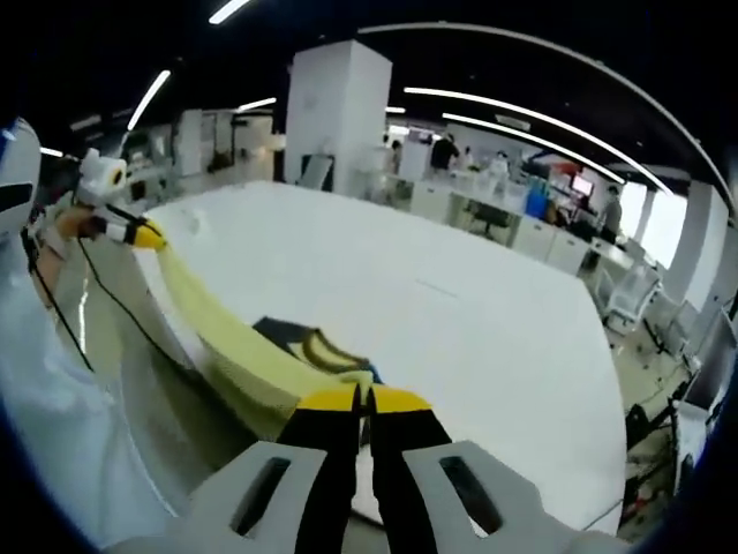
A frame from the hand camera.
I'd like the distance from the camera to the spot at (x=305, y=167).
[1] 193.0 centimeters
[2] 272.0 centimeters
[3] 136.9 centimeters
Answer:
[2]
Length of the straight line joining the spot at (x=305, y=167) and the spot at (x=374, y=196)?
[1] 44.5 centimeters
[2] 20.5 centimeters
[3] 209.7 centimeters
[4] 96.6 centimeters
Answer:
[4]
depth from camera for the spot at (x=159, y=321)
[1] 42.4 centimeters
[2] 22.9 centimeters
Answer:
[1]
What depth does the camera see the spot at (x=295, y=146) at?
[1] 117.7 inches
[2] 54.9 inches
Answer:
[1]
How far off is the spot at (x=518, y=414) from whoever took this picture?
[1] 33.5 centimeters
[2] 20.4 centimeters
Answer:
[1]
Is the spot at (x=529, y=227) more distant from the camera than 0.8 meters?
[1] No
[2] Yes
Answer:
[2]
